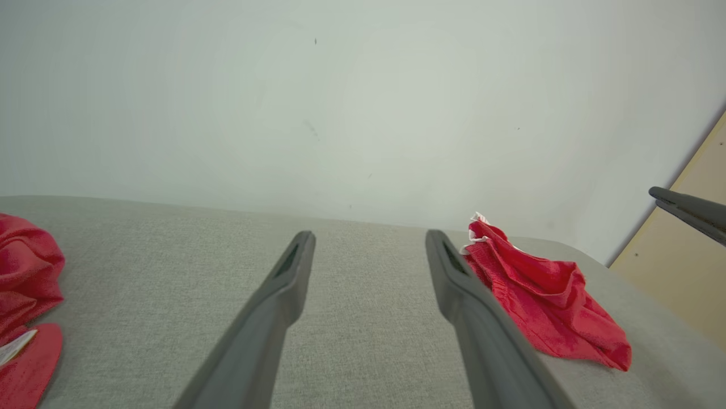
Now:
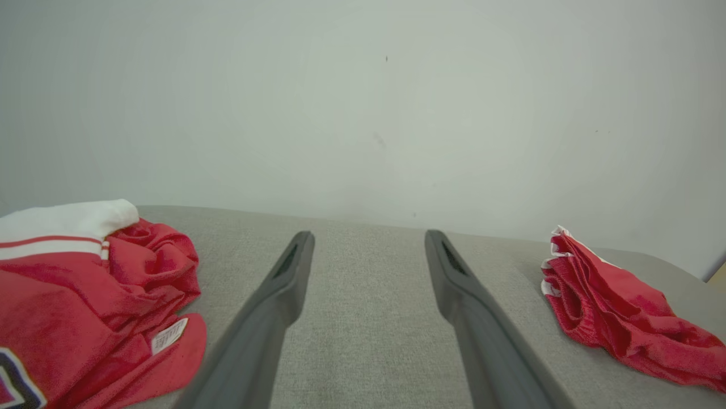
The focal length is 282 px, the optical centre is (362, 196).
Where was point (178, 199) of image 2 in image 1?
[74, 189]
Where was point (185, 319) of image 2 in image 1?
[32, 331]
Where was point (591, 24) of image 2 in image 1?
[513, 27]
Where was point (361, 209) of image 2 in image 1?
[292, 200]
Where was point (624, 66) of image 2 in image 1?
[540, 69]
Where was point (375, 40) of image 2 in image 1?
[304, 21]
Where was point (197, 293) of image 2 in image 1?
[58, 299]
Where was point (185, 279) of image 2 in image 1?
[37, 283]
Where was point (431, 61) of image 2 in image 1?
[362, 49]
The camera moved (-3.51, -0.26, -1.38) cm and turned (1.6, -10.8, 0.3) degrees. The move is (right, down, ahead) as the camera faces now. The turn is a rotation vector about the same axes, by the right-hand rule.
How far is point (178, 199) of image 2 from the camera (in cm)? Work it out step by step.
In image 1: (74, 189)
Lens distortion: too large to triangulate
Depth ≈ 63.3 cm
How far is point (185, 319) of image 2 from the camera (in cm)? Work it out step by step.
In image 1: (32, 331)
Lens distortion: too large to triangulate
Depth ≈ 19.4 cm
